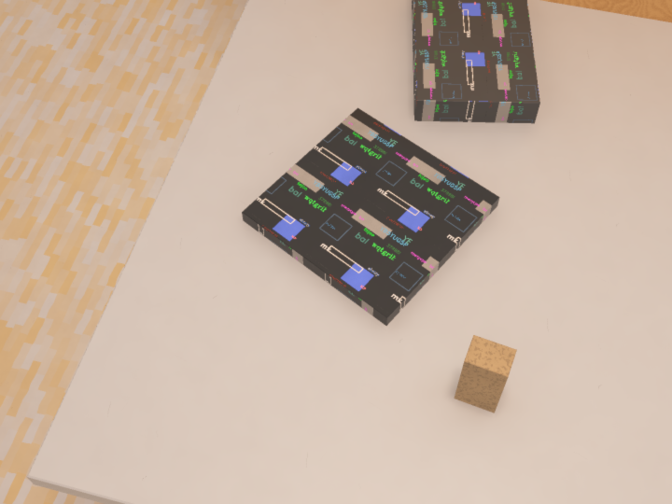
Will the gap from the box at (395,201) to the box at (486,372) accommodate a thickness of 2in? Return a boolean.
true

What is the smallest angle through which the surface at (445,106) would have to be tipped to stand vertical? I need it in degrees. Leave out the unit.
0

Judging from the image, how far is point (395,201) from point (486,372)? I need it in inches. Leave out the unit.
11

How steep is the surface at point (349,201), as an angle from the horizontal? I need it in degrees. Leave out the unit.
0

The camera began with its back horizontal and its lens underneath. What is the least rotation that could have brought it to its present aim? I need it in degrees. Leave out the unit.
33

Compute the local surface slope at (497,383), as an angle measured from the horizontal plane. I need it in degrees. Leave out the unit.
90

